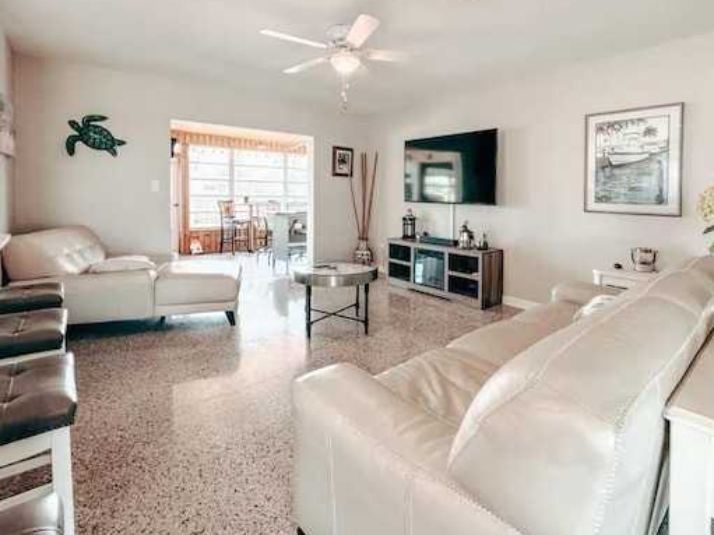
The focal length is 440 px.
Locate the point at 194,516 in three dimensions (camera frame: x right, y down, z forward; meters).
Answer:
(-0.59, 0.91, 1.70)

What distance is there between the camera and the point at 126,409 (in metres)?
2.52

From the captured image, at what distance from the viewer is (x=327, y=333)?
3776mm

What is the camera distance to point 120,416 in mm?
2443

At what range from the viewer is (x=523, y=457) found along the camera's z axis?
0.73 meters

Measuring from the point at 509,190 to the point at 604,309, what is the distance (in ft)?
12.4

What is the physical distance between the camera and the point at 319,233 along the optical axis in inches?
252

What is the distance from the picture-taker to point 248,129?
5.54 m

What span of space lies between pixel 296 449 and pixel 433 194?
433 cm

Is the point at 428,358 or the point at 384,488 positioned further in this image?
the point at 428,358

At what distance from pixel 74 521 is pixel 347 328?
239 cm

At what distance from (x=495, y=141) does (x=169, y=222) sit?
370 cm

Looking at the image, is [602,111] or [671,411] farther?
[602,111]

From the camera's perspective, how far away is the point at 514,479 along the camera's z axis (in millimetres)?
741

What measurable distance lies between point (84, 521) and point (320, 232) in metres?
4.94

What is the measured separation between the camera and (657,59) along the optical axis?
3375 millimetres

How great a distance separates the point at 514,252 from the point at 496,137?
1253 millimetres

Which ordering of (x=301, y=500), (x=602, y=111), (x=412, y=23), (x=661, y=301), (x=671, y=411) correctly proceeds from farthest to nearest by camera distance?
(x=602, y=111)
(x=412, y=23)
(x=301, y=500)
(x=661, y=301)
(x=671, y=411)

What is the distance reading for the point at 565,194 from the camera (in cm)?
412

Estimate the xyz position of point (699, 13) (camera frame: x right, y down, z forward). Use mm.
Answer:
(2320, -1724, 2746)

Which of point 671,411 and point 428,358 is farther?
point 428,358

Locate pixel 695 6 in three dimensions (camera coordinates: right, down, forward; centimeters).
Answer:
(221, -171, 265)

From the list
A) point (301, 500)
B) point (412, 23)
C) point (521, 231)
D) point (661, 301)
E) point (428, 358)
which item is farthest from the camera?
point (521, 231)
